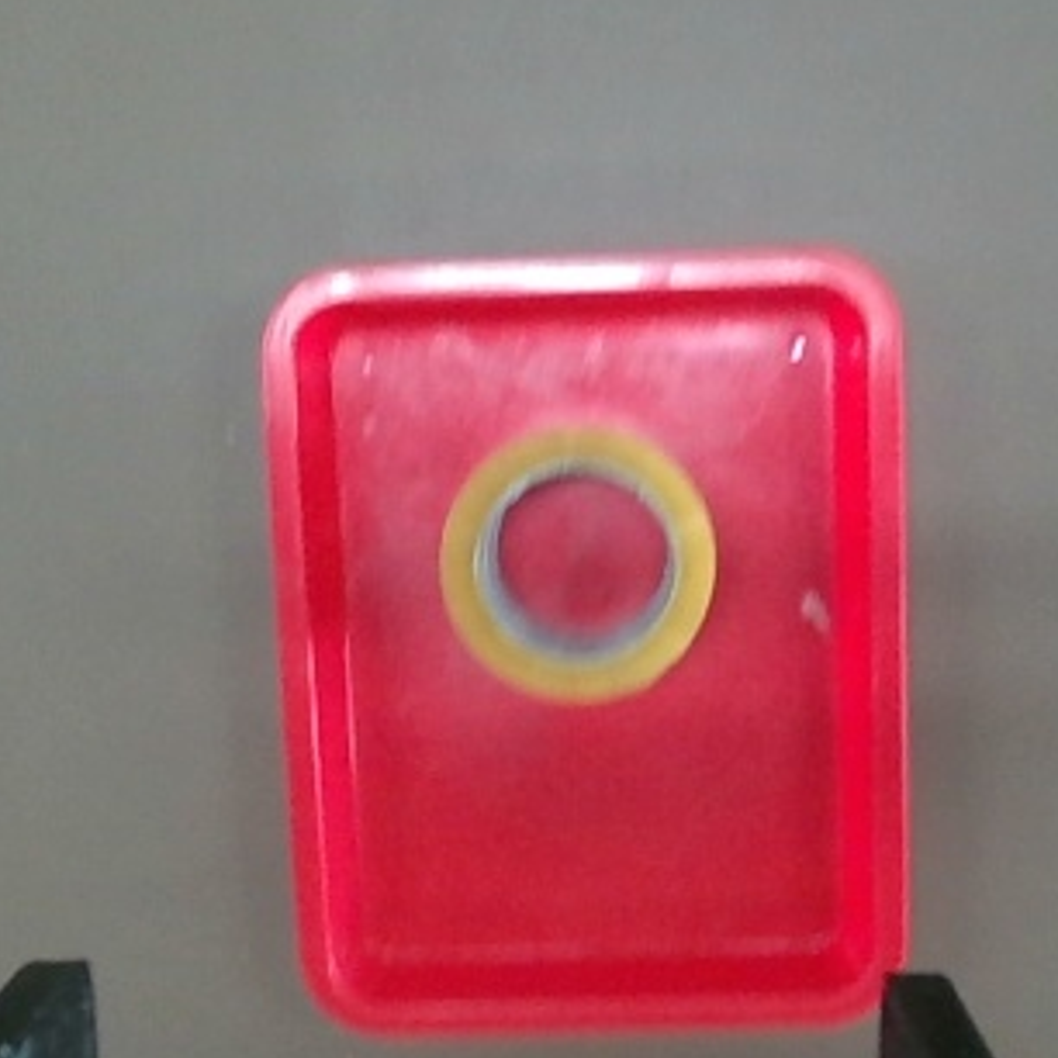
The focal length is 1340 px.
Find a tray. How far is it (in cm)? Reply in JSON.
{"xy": [582, 990], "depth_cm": 59.8}
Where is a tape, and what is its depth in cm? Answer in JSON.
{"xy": [582, 558], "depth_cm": 59.1}
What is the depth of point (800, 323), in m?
0.577
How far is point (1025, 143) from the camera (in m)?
0.572
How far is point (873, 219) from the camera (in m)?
0.577
